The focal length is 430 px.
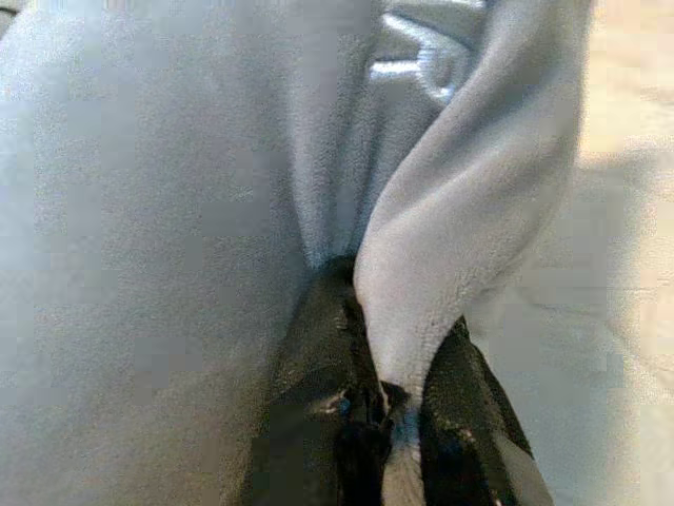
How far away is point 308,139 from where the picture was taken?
0.09 metres

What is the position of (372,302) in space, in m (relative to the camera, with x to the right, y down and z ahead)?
(0.006, 0.008, 0.071)

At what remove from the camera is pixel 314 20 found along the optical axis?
8.8cm

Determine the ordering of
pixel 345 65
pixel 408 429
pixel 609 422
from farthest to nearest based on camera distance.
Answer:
pixel 609 422, pixel 345 65, pixel 408 429

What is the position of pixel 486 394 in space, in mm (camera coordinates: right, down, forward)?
(21, 21, 62)

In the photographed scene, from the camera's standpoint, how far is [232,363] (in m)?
0.08

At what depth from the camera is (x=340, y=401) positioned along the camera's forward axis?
5.7 cm

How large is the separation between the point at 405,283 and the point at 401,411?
0.02m

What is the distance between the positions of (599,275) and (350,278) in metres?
0.24

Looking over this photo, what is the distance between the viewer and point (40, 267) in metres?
0.08

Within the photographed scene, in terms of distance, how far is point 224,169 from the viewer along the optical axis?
8.9cm

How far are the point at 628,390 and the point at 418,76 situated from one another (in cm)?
21.6

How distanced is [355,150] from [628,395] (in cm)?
21.6

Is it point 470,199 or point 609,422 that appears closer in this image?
point 470,199

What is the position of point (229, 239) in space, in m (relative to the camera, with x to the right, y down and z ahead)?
(-0.022, -0.002, 0.087)

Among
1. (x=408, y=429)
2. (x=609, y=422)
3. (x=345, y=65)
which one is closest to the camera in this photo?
(x=408, y=429)

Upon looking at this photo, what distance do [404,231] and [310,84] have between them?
3.8 cm

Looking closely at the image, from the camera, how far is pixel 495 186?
0.08m

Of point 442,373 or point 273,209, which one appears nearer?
point 442,373

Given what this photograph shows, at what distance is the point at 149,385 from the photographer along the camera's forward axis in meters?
0.07

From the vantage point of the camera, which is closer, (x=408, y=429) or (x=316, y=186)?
(x=408, y=429)

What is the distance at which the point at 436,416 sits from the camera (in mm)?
59
